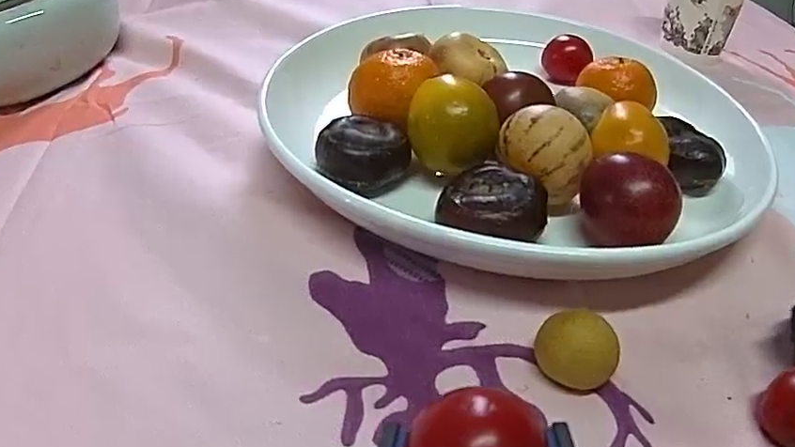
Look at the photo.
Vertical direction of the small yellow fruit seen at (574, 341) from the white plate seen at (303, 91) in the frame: down
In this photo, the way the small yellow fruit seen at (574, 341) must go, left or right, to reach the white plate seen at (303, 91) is left.
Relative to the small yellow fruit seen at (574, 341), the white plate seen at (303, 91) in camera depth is farther.
